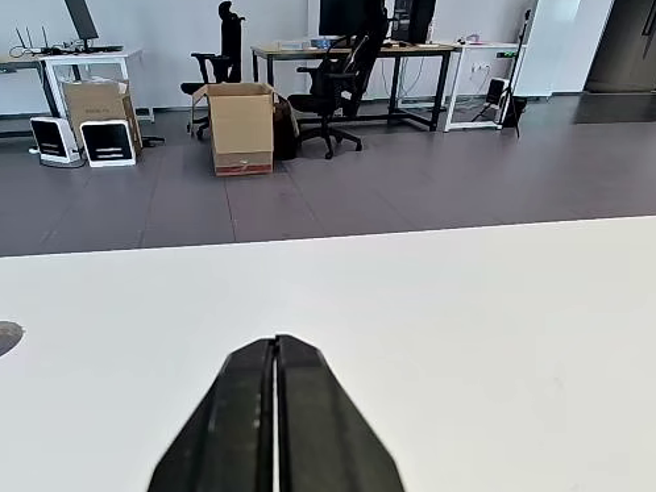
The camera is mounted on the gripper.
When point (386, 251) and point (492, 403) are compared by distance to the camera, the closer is point (492, 403).
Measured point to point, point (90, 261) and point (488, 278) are 41.0 centimeters apart.
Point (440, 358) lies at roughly 30.8 centimeters from the camera.
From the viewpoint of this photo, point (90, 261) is 40.5 centimeters away.
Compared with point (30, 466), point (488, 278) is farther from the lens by 20.5 centimeters.
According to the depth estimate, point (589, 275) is 42.7 centimeters from the camera.
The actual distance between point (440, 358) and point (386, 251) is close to 16.4 centimeters.
